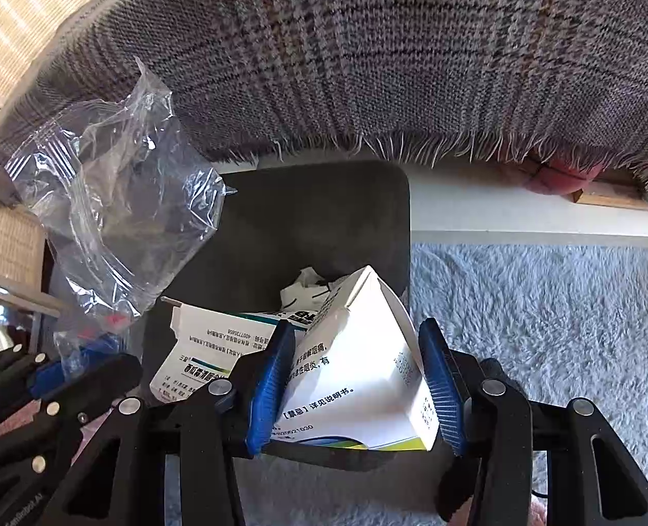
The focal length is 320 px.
Prompt: I need to know which of point (370, 414) and point (325, 104) is farther from the camera.
Response: point (325, 104)

Prompt: Along the viewing direction, how far away is point (229, 22)?
Response: about 11.2 centimetres

Prompt: Estimate depth: point (573, 236).
Response: about 32.2 centimetres

Prompt: What's the camera's distance to point (396, 143)?
Response: about 19.0 centimetres

Prompt: How far is point (582, 394) from where the picture was taken?
Response: about 28.8 centimetres

